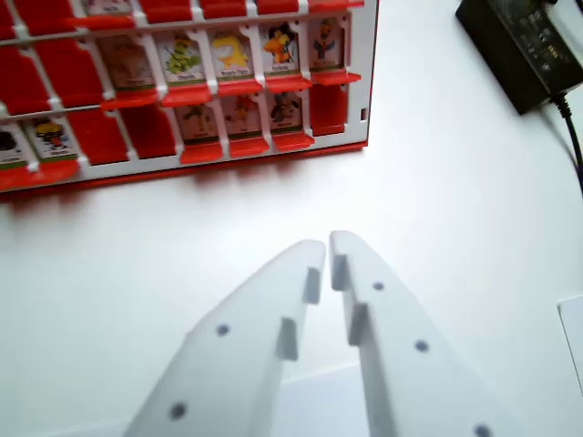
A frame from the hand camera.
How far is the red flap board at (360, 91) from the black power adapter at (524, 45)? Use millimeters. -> About 162 millimeters, straight-line.
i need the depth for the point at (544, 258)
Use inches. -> The depth is 9.9 inches.
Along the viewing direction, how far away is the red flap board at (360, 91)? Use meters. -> That's 0.228 meters.
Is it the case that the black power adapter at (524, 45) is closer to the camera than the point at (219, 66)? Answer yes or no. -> no
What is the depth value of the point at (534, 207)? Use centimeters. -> Roughly 26.4 centimeters.
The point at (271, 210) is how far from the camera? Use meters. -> Roughly 0.240 meters.
